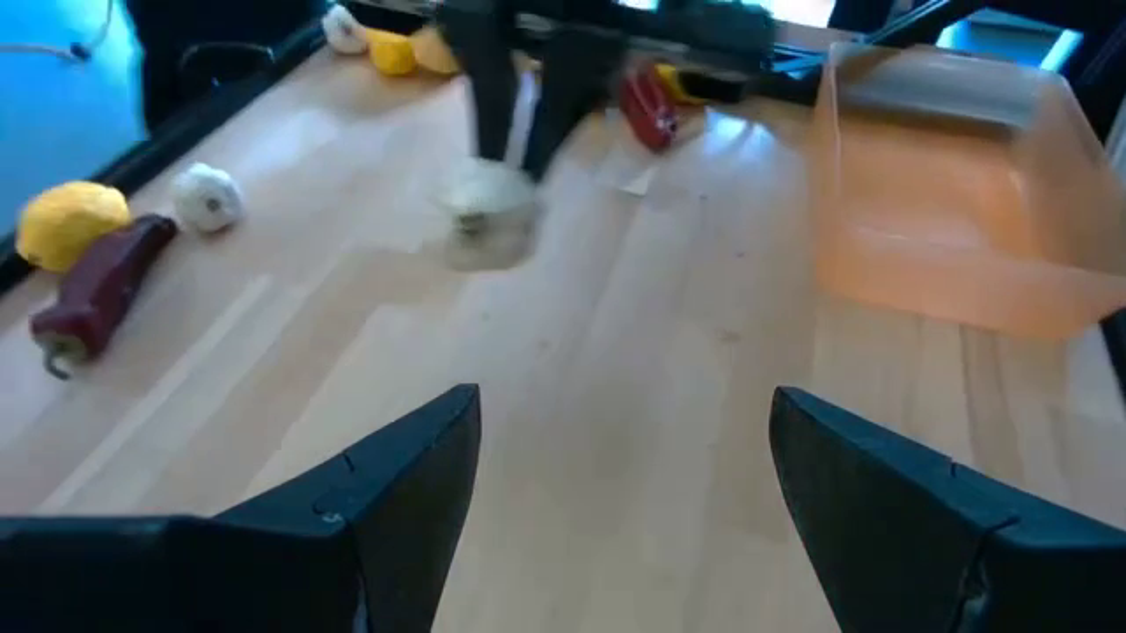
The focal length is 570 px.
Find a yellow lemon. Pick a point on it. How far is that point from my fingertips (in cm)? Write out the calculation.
Where the fingertips would meet: pixel (621, 421), depth ≈ 11.0 cm
Yellow lemon: pixel (80, 210), depth ≈ 37.5 cm
Forward = object depth − fingertip depth = 37.5 − 11.0 = 26.5 cm
Right of the fingertips ≈ -33.5 cm
Down from the fingertips ≈ -9.4 cm
Distance = √(forward² + right² + down²) = √(26.5² + (-33.5)² + (-9.4)²) = 43.7 cm
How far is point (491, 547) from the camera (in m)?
0.285
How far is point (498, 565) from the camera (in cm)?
28.0
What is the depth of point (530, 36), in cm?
22.2
